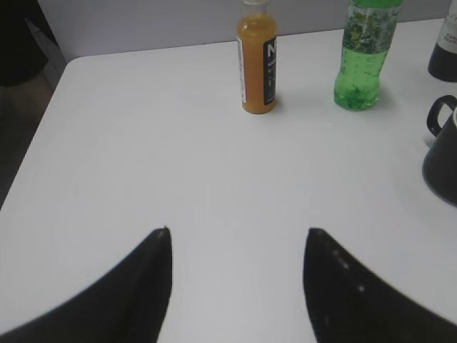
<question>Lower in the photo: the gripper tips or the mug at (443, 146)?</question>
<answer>The gripper tips</answer>
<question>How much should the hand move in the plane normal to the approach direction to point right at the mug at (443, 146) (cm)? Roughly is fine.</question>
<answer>Right by 20 centimetres / down by 3 centimetres</answer>
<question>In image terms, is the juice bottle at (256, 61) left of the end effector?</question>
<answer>No</answer>
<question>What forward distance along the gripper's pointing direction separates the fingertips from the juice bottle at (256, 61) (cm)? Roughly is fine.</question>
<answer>Approx. 34 centimetres</answer>
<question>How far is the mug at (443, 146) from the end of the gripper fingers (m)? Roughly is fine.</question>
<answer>Approx. 0.30 metres</answer>
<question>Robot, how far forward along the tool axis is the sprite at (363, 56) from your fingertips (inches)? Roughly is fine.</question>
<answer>Approx. 13 inches</answer>
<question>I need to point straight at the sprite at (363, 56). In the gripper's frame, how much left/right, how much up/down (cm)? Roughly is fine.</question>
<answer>Right by 15 centimetres / up by 4 centimetres</answer>
